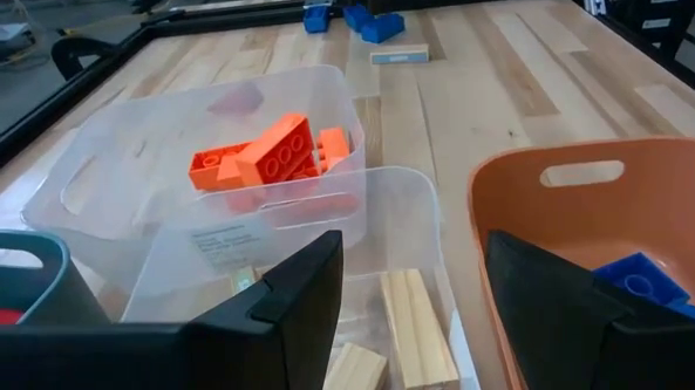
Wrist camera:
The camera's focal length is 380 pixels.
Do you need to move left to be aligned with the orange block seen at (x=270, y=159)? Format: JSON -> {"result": true}
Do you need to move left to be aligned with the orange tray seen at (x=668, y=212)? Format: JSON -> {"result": false}
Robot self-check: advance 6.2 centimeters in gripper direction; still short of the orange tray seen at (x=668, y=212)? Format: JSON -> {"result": true}
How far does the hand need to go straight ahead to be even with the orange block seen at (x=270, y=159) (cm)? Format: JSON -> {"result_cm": 16.0}
